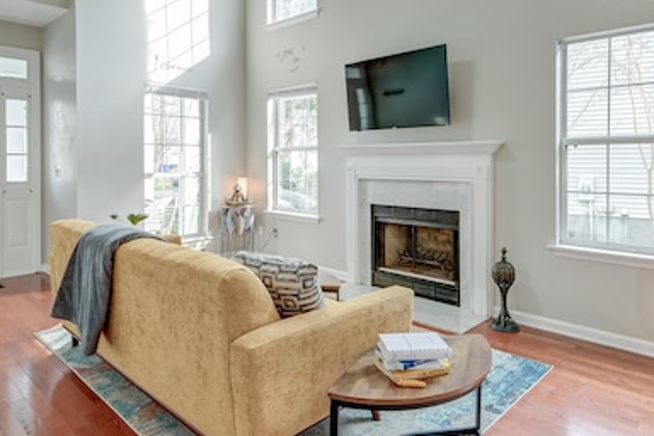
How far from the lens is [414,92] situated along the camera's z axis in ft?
13.5

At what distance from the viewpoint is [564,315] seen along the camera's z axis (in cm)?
360

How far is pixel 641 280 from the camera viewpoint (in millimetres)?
3203

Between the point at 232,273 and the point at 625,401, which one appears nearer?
the point at 232,273

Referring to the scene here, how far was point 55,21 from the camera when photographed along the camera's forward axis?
496 centimetres

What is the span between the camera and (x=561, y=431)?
244 cm

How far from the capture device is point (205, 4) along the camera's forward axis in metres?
5.45

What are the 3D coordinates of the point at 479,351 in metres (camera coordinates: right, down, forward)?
(0.66, 0.56, 2.16)

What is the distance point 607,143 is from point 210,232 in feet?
13.9

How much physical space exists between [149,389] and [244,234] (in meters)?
3.51

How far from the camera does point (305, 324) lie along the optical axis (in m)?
2.02

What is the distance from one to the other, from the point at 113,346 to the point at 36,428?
1.59 feet

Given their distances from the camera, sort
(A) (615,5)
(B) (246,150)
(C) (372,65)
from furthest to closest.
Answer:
1. (B) (246,150)
2. (C) (372,65)
3. (A) (615,5)

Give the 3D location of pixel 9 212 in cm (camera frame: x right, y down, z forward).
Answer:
(-344, -9, 531)

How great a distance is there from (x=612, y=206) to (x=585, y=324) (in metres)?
0.86

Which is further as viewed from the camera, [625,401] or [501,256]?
[501,256]

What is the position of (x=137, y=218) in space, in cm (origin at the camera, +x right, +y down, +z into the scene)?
(-181, -2, 468)

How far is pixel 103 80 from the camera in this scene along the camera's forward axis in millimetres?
4780

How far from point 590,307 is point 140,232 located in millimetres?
3016

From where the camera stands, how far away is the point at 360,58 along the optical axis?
4.61m

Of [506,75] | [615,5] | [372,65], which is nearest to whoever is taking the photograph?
[615,5]

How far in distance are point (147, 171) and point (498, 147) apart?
12.0 feet

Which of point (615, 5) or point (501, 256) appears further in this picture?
point (501, 256)
